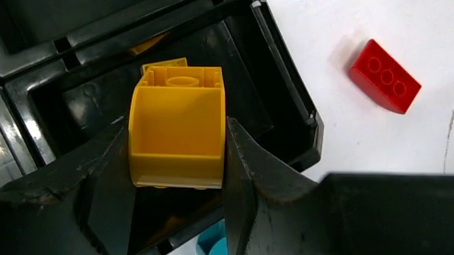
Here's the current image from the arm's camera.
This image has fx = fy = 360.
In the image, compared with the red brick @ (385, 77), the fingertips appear lower.
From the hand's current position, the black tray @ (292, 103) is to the right.
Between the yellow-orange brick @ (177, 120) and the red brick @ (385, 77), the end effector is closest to the yellow-orange brick.
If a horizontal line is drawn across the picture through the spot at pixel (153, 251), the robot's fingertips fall above it.
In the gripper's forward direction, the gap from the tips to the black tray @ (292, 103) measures 7 centimetres.
